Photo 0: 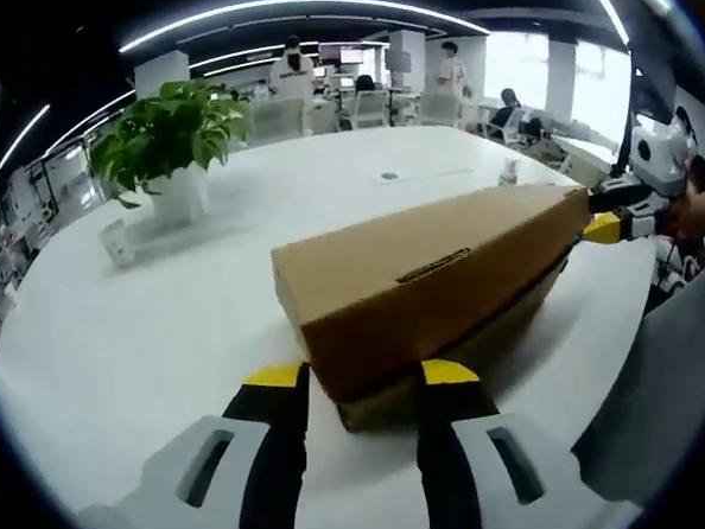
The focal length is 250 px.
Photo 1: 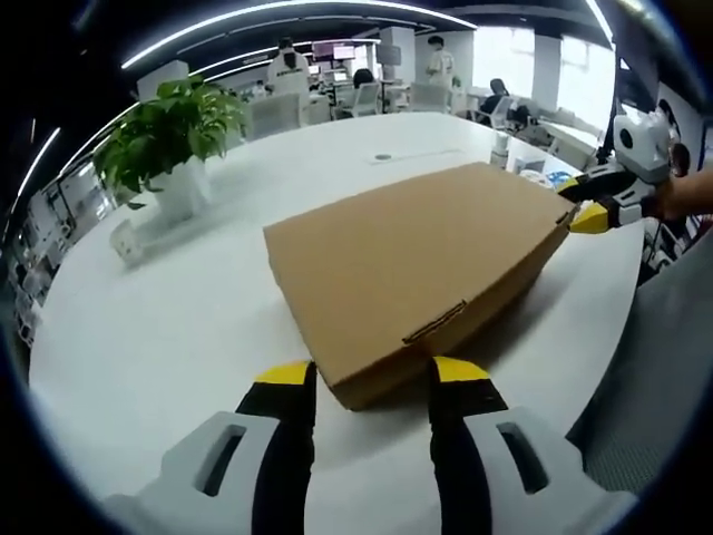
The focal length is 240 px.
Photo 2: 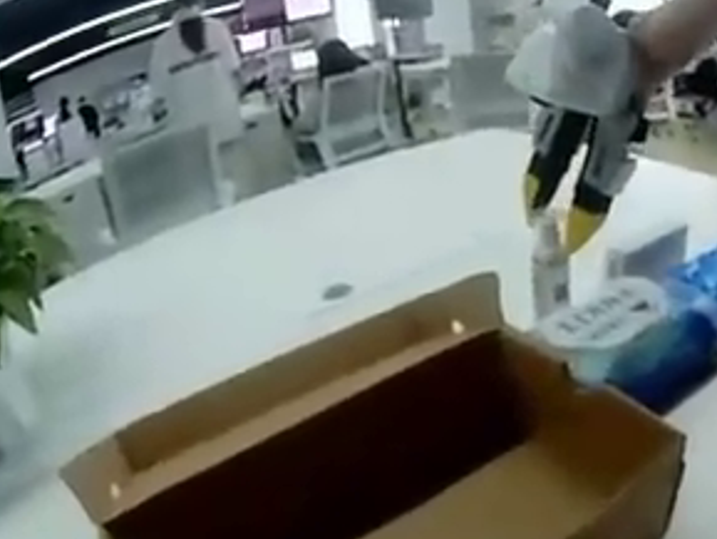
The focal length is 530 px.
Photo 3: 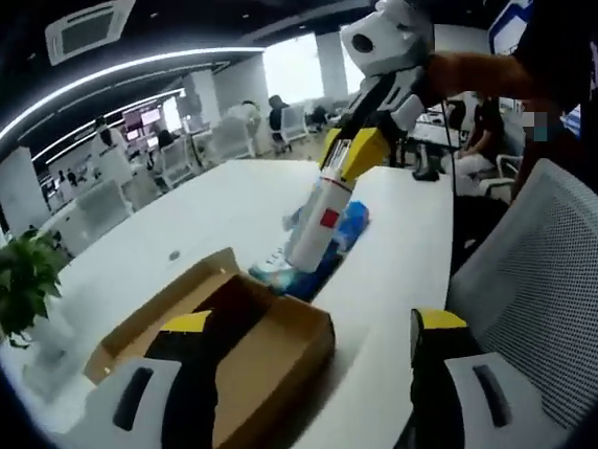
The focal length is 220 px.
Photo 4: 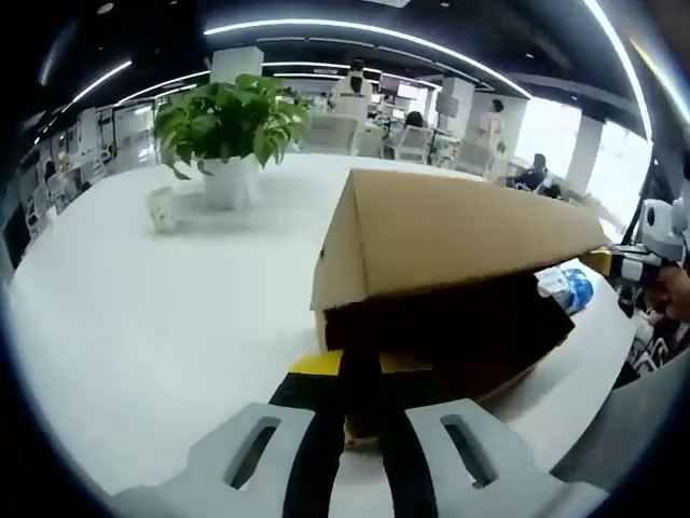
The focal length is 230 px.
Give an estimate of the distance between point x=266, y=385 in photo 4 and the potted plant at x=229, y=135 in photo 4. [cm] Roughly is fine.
Approximately 42 cm.
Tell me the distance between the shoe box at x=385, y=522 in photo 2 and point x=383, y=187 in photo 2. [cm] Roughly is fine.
Roughly 76 cm in a straight line.
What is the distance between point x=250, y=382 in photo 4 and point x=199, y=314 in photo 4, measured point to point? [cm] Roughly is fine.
They're about 12 cm apart.
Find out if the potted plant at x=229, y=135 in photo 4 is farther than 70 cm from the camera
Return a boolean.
False
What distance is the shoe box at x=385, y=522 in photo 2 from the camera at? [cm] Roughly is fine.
It's roughly 32 cm from the lens.
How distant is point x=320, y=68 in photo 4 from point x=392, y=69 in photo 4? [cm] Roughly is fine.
Approximately 204 cm.
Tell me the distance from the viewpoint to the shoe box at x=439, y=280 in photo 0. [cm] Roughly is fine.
That's 10 cm.
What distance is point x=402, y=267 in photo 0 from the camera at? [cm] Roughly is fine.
10 cm or so.
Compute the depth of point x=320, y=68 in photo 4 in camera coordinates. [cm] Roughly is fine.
481 cm, roughly.
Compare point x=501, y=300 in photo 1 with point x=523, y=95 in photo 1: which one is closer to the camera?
Closer: point x=501, y=300 in photo 1
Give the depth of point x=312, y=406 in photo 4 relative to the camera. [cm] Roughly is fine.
That's 6 cm.
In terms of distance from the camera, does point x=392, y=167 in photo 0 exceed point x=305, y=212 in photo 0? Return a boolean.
True
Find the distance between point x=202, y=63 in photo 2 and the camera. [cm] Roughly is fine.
It's roughly 263 cm from the lens.
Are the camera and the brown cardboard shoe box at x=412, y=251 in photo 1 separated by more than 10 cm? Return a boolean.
True
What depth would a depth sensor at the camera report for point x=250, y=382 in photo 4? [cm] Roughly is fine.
The camera is 19 cm from point x=250, y=382 in photo 4.
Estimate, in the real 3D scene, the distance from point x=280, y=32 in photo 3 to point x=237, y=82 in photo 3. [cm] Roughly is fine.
Best guess: 197 cm.
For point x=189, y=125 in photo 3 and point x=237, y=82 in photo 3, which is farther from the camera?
The farther one is point x=237, y=82 in photo 3.
